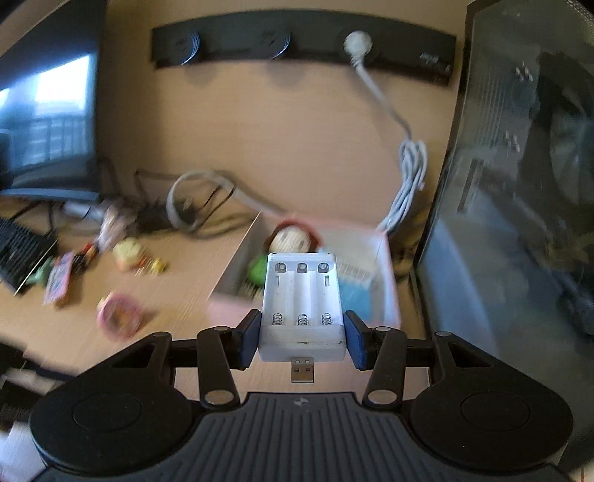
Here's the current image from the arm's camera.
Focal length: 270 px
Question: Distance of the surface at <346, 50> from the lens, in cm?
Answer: 31.4 cm or so.

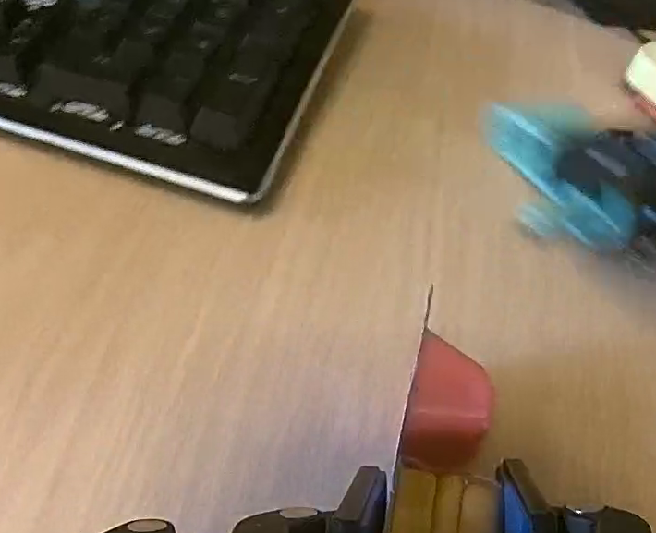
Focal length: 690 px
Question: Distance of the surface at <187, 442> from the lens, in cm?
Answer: 17.1 cm or so.

